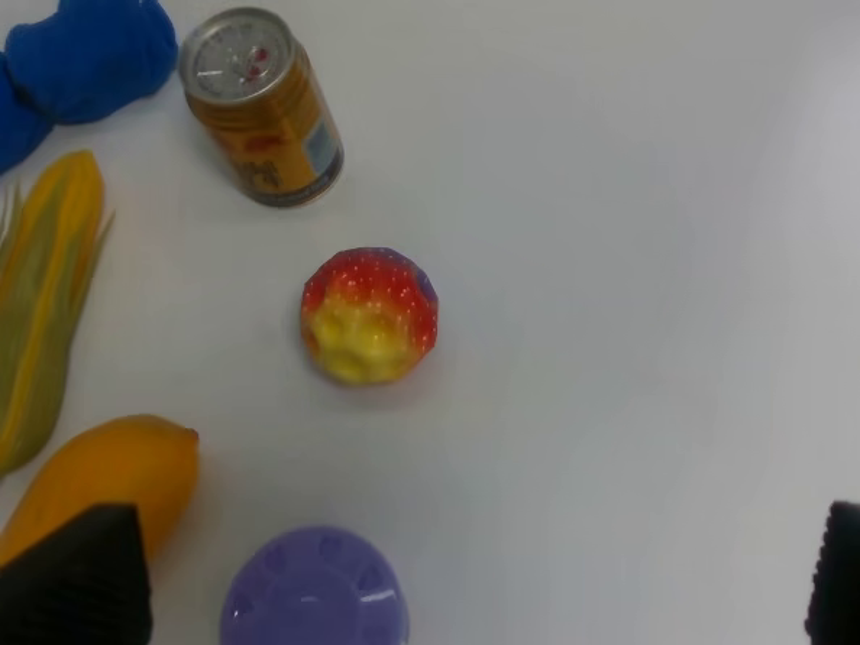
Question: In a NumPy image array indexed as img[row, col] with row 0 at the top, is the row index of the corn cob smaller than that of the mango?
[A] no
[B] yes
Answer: B

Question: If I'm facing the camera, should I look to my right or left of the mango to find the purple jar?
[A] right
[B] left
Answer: B

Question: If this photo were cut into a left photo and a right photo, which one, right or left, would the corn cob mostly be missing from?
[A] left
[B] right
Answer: B

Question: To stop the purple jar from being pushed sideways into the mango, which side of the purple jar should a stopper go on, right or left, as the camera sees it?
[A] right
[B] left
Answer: B

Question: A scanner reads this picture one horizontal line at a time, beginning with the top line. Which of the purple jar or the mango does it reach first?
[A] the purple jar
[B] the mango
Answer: B

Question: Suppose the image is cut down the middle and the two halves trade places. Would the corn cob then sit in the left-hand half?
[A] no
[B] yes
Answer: A

